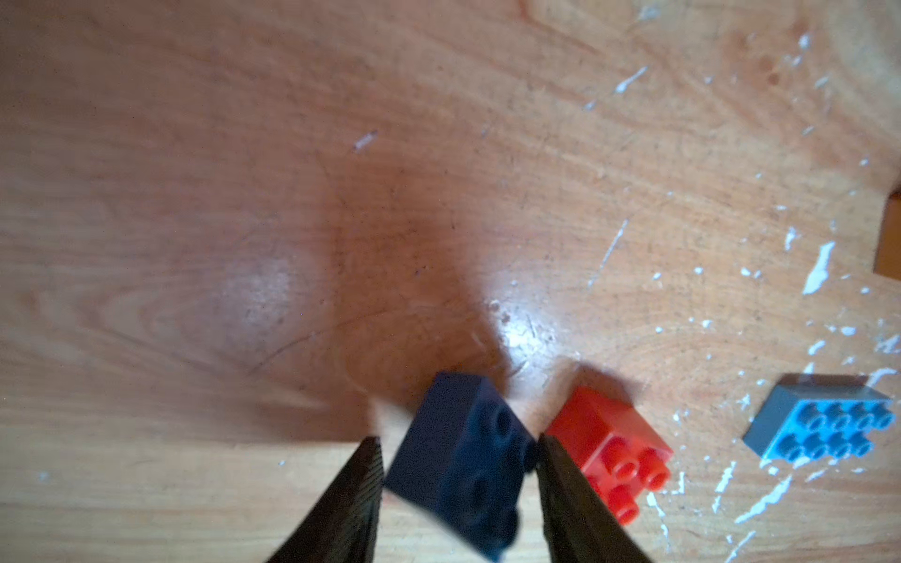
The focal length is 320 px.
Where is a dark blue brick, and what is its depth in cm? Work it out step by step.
Position in the image: (467, 452)
Opposite edges: (410, 427), (521, 486)
Size in the image = sqrt((521 - 410)**2 + (486 - 427)**2) = 126 px
Real size ~ 3.4 cm
Distance = focal length * real size / size in the image = 320 * 3.4 / 126 = 8.6 cm
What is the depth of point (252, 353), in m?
0.083
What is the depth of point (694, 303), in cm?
10.8
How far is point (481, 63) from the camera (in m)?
0.070
